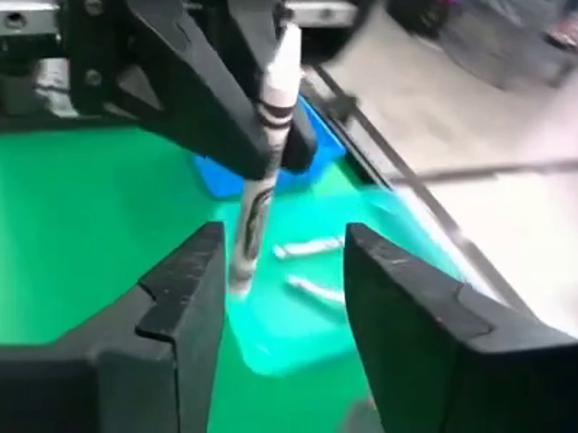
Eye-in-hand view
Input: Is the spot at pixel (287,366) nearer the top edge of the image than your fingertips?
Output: No.
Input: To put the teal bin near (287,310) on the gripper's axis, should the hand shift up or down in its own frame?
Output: It's down.
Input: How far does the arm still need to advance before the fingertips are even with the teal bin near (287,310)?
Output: Looks like 23.7 centimeters.
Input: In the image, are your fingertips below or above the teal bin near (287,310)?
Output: In the image, the fingertips are above the teal bin near (287,310).
